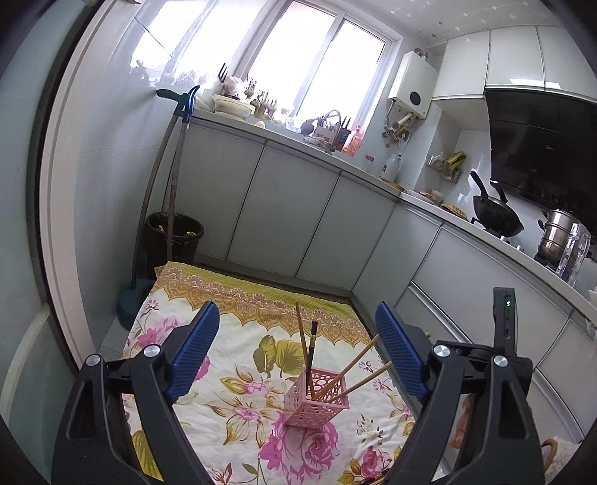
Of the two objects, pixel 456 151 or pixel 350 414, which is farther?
pixel 456 151

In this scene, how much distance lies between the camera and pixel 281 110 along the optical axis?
1472 mm

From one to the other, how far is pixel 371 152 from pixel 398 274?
1.03 m

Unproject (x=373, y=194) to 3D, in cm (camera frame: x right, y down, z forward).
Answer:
(41.3, -27.3, 120.3)

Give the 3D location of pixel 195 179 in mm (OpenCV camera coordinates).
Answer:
(-487, -304, 979)

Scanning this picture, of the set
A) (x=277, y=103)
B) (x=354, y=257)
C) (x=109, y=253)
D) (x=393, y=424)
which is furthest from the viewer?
(x=277, y=103)

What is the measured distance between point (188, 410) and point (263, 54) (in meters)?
2.02

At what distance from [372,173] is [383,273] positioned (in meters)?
0.84

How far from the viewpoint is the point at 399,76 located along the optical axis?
132.7 cm

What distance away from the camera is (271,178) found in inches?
41.74

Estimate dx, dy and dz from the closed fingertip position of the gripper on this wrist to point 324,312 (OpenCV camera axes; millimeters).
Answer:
(77, 171, 543)

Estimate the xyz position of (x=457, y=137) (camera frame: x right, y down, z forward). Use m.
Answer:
(1.293, -0.865, 1.396)

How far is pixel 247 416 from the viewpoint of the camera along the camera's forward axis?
0.30m

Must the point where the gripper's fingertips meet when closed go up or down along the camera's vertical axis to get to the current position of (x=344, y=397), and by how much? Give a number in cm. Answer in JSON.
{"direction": "down", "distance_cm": 20.6}

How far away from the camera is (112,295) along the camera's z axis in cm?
58.3

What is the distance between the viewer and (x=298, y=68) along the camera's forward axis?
1412 mm

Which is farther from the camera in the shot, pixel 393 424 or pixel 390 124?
pixel 390 124

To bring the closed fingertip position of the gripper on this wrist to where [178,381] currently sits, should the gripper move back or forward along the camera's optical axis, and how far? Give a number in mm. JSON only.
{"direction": "back", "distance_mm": 68}

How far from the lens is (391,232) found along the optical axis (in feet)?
4.07

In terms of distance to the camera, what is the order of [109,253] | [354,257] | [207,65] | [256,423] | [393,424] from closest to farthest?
[256,423] < [393,424] < [109,253] < [207,65] < [354,257]

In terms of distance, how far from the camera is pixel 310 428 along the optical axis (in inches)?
12.20

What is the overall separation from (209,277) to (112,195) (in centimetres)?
36.8

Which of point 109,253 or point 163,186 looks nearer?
point 109,253

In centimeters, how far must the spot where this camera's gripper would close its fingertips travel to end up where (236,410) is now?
31.3

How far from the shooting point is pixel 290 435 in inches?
11.23

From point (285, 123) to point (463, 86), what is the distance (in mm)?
1316

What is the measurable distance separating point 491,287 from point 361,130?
4.804ft
